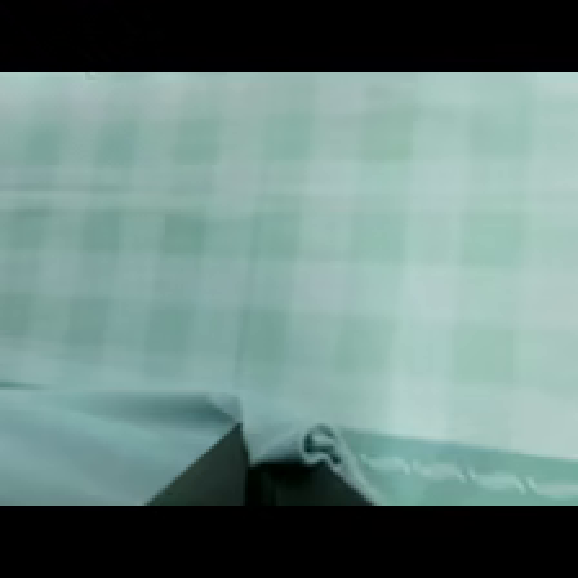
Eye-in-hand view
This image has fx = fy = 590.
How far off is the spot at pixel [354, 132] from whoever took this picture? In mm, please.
From where the picture was taken, the spot at pixel [354, 132] is about 447 millimetres away.
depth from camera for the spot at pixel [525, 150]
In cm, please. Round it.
The distance between the lens and the spot at pixel [525, 150] is 40 centimetres.
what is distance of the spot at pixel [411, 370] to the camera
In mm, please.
The range from the camera to the spot at pixel [411, 370] is 405 millimetres.
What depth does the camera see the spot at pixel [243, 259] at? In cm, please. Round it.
In this image, the depth of the spot at pixel [243, 259] is roughly 47 centimetres.
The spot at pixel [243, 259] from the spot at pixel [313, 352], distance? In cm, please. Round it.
The distance of the spot at pixel [243, 259] from the spot at pixel [313, 352] is about 9 centimetres.
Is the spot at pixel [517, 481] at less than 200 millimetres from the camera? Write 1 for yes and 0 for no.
0
